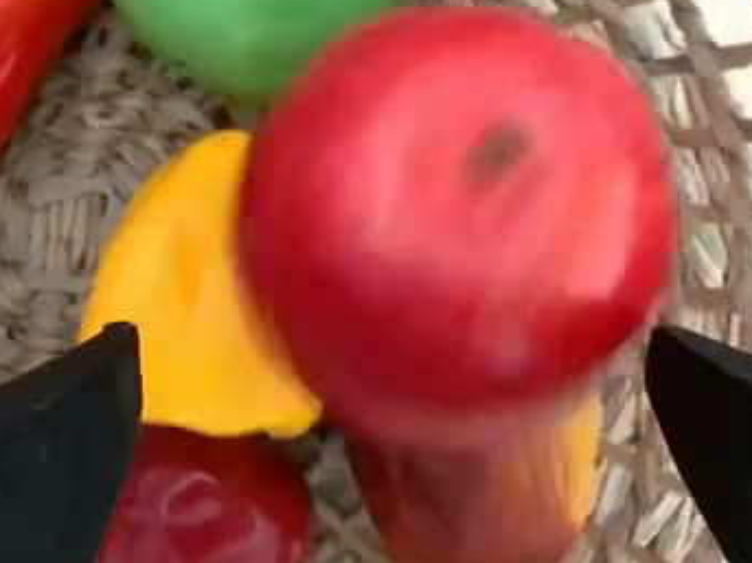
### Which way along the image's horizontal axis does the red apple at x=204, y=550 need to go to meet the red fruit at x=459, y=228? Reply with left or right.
right

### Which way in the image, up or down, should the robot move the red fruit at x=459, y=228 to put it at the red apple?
down

